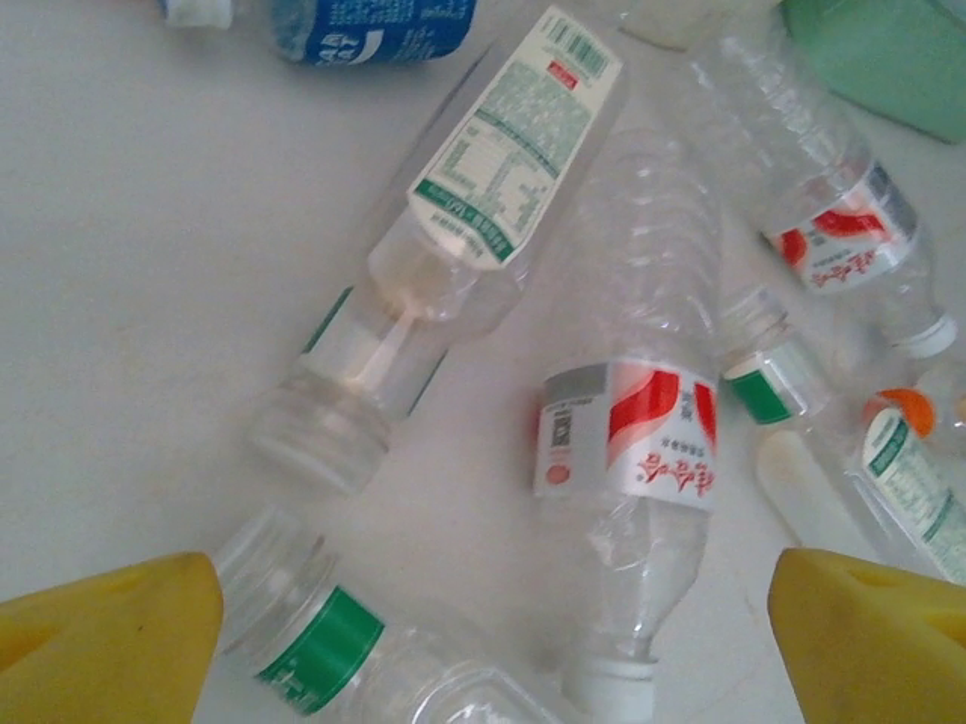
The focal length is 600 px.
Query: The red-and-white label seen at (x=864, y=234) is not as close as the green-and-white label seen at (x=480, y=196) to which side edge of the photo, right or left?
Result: left
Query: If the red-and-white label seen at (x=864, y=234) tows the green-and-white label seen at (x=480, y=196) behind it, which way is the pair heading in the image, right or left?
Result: right
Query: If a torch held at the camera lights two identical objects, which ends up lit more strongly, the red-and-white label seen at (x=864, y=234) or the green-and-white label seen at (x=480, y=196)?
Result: the green-and-white label
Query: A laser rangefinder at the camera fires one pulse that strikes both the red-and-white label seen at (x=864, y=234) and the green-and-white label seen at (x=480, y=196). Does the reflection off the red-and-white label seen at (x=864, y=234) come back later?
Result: yes
